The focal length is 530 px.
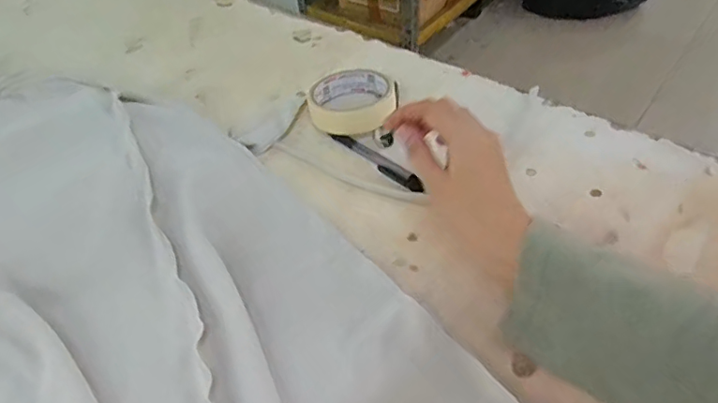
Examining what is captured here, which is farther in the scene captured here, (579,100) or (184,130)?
(579,100)

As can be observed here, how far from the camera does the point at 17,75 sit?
617 millimetres

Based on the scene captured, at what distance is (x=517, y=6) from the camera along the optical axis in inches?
78.03

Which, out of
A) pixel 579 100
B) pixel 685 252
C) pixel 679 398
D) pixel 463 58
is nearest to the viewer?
pixel 679 398

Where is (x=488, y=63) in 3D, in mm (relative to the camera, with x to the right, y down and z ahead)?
(519, -553, 2123)

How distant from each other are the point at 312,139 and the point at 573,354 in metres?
0.31

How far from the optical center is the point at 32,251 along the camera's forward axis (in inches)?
17.00

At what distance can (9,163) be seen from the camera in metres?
0.48

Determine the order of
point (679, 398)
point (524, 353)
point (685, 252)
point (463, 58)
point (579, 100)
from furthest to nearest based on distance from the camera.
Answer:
point (579, 100), point (463, 58), point (685, 252), point (524, 353), point (679, 398)

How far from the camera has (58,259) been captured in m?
0.43

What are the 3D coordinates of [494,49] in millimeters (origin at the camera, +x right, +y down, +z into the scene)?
(527, -593, 2065)

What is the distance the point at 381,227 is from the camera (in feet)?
1.49

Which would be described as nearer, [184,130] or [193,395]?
[193,395]

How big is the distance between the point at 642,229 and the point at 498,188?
14.4 centimetres

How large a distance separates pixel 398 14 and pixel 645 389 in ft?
4.73

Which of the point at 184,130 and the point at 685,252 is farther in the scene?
the point at 184,130

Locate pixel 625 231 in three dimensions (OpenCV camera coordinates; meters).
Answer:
(0.214, 0.024, 0.426)

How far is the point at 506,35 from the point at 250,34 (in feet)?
5.23

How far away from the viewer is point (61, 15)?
75.9cm

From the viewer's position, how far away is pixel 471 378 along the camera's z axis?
355mm

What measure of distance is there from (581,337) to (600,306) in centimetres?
2.4

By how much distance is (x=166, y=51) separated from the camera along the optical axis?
0.65m

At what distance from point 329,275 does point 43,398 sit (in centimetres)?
21.6
